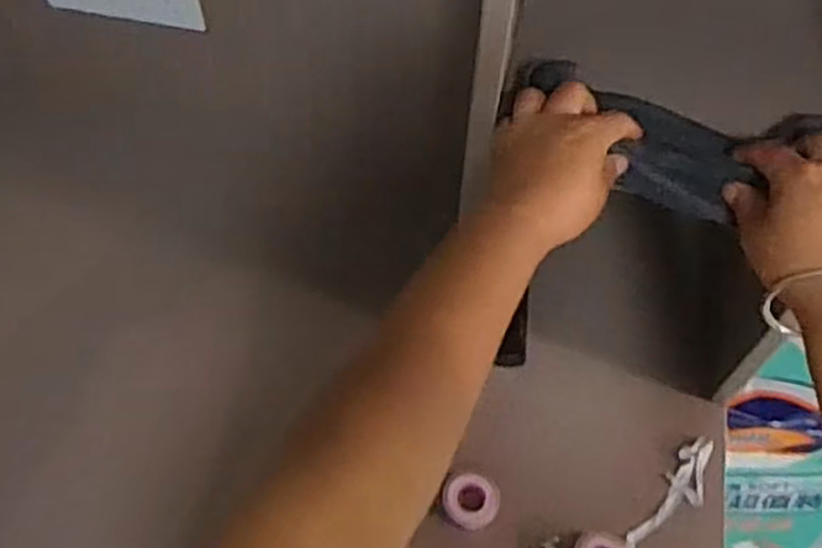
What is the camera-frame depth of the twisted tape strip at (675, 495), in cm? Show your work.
Edges: (703, 435), (635, 546)
Physical size across the view ≈ 11.9 cm
Size in pixels = sqrt((703 - 635)^2 + (546 - 435)^2) = 130 px
Focal length ≈ 780 px
Distance = focal length * physical size / size in pixels = 780 * 11.9 / 130 = 71.4 cm
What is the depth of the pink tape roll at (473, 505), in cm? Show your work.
Edges: (440, 501), (500, 501)
Physical size across the view ≈ 5.4 cm
Size in pixels = 500 - 440 = 60 px
Distance = focal length * physical size / size in pixels = 780 * 5.4 / 60 = 70.2 cm
